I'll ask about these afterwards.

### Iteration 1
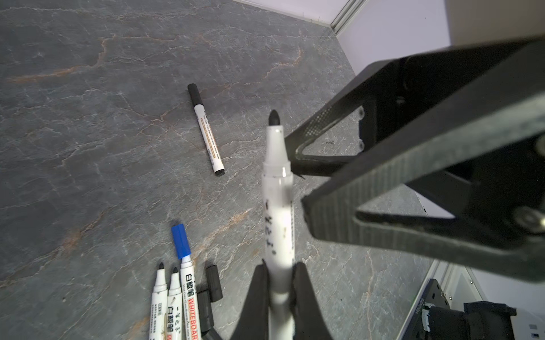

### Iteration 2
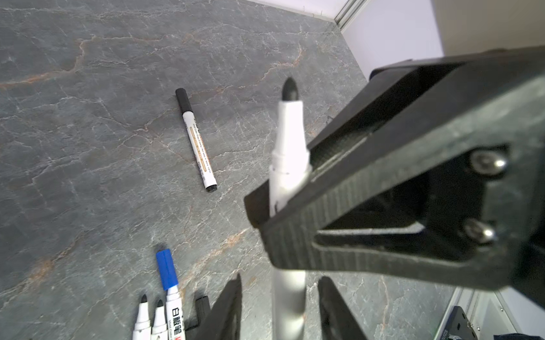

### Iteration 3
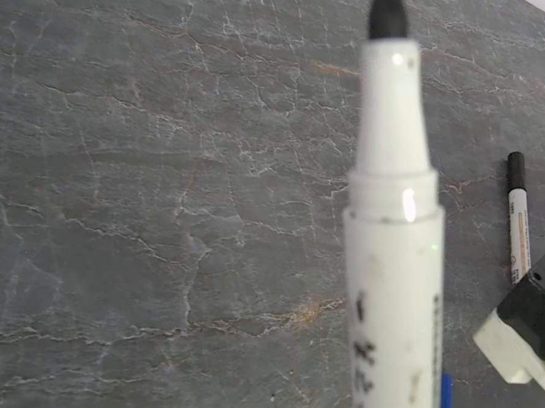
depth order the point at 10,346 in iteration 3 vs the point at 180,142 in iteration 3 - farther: The point at 180,142 in iteration 3
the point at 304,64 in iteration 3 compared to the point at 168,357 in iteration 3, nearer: The point at 168,357 in iteration 3
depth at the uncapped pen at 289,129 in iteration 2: 6.2 cm
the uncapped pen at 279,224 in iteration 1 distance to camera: 8.1 cm
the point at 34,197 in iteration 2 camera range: 19.5 cm
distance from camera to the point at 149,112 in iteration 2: 27.2 cm
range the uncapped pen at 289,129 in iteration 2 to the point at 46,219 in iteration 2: 24.8 cm
